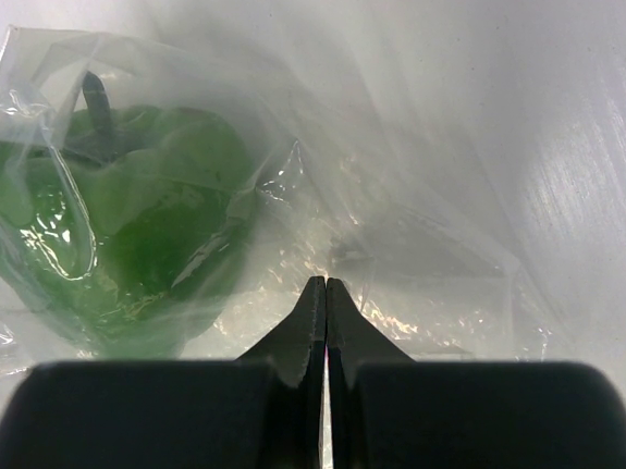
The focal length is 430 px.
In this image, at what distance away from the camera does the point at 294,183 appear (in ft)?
0.492

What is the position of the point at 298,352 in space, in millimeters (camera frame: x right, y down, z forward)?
(-3, 23, 84)

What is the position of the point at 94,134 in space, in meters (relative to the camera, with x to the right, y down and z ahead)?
(-0.062, -0.028, 0.122)

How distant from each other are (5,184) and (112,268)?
1.40 inches

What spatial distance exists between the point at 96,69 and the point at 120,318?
0.316ft

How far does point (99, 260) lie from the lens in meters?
0.110

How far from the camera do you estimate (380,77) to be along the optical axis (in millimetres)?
132

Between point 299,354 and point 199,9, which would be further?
point 199,9

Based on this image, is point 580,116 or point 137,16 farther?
point 137,16

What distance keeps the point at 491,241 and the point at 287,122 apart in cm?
7.9

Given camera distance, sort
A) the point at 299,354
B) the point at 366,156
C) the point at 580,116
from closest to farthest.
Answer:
the point at 299,354, the point at 580,116, the point at 366,156

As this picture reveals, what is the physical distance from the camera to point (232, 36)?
144 mm

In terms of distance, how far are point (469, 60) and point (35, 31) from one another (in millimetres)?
164

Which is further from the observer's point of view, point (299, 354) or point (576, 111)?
point (576, 111)

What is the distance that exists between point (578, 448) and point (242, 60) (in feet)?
0.475

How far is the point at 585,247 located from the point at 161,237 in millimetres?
126

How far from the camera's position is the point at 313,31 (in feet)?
0.441

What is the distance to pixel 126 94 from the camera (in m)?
0.155

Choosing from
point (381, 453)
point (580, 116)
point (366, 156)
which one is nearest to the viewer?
point (381, 453)

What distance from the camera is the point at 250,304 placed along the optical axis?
0.558 feet

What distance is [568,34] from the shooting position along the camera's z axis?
4.37 inches

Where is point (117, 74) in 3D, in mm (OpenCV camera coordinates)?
(-72, -59, 158)

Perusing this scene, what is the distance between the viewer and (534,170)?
0.409 ft
